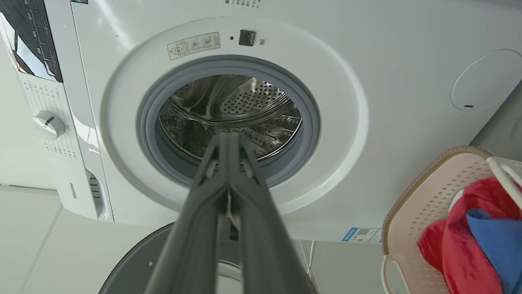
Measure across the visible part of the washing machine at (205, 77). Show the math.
True size: about 80.1 cm
Edges: (11, 62), (503, 101)
Size in the image = sqrt((503 - 11)^2 + (101 - 62)^2) = 494 px
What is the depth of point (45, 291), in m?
1.02
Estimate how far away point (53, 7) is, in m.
0.38
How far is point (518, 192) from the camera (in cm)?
31.7
